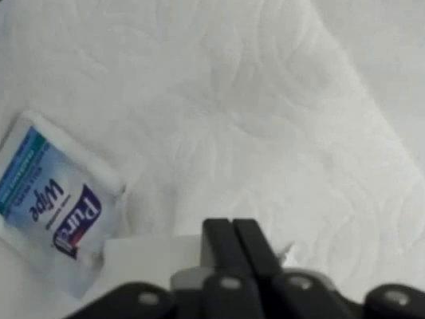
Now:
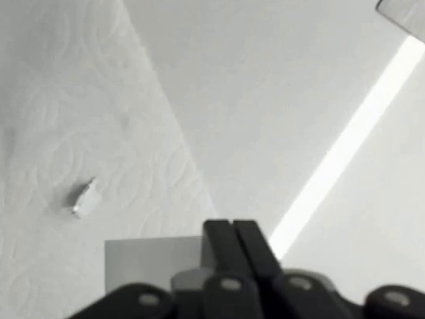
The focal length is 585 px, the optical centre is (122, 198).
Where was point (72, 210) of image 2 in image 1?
hidden
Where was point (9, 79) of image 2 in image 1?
[164, 122]
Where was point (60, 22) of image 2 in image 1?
[225, 39]
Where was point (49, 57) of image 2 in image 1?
[214, 86]
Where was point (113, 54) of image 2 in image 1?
[302, 70]
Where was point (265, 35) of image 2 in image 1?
out of view
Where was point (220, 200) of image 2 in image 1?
out of view
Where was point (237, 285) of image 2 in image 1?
on the gripper
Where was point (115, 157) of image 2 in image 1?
[319, 211]
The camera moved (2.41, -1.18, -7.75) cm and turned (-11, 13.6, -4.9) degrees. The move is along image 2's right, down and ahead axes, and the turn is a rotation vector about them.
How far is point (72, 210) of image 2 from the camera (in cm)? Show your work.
Match in image 1: hidden, so can't triangulate
Estimated depth ≈ 29.9 cm
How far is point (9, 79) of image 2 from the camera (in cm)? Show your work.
Match in image 1: (164, 122)
Lens distortion: small
Without the rotation = (164, 122) rotated by (11, -13.6, 4.9) degrees = (34, 0)
Parallax in y = 0 - 79 = -79 px
Pixels from centre = 0 - 198 = -198 px
Depth = (focal length × move down - pixels from centre × move ahead) / parallax = (585 × (-1.18) - (-198) × (-7.75)) / (-79) = (-690.3 - 1534.5) / (-79) = -2224.8 / (-79) = 28.2 cm
